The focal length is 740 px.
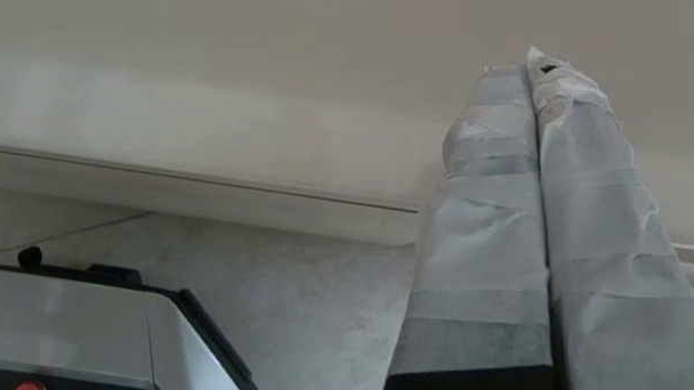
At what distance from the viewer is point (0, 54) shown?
0.19 meters

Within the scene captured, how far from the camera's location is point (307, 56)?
0.627 ft

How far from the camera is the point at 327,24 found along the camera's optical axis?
190mm

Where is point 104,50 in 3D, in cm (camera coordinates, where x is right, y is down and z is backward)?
(-5.9, -3.6, -19.0)

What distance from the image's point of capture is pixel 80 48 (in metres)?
0.19

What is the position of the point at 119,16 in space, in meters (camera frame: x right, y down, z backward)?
(-0.055, -0.045, -0.190)

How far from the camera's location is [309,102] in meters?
0.19

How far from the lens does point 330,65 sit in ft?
0.63

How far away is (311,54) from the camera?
0.627 feet

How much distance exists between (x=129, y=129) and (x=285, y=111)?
0.04m

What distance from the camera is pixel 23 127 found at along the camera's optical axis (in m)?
0.19

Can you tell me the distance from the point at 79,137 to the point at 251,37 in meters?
0.05

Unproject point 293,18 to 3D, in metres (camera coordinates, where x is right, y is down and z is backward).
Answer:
(-0.013, -0.045, -0.189)

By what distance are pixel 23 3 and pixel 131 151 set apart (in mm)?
44

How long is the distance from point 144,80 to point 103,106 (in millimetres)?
12

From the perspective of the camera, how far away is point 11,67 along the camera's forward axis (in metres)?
0.19
